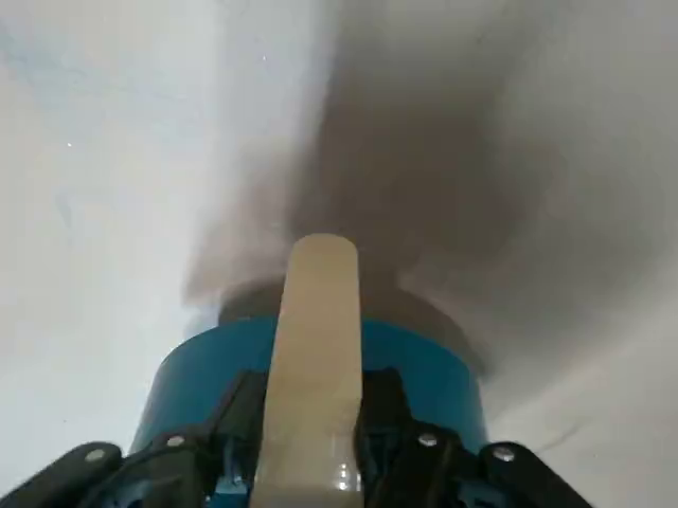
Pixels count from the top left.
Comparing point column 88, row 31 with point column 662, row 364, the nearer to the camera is point column 88, row 31.
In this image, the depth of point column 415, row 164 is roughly 0.20 m.
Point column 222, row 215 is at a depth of 0.22 m.
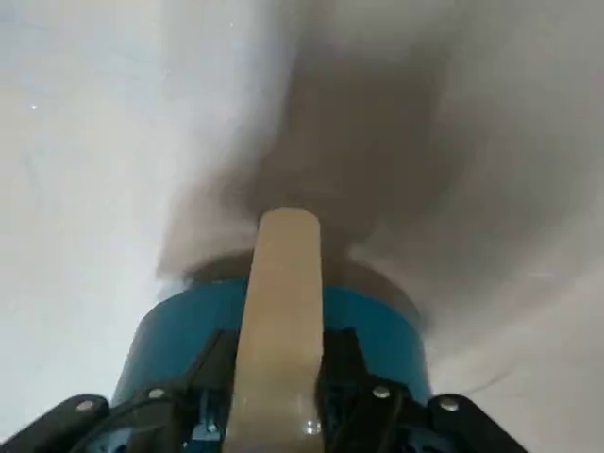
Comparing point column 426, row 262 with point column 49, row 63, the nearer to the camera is point column 49, row 63.
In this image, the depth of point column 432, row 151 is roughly 0.19 m.
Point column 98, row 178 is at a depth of 0.21 m.
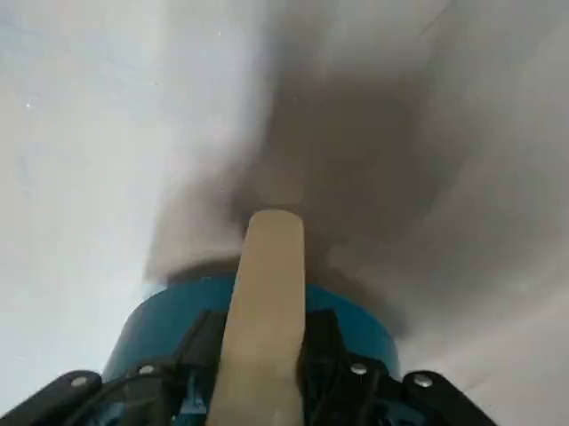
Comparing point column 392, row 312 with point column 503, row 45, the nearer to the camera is point column 503, row 45.
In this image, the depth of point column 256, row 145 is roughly 0.18 m.
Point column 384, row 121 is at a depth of 0.17 m.
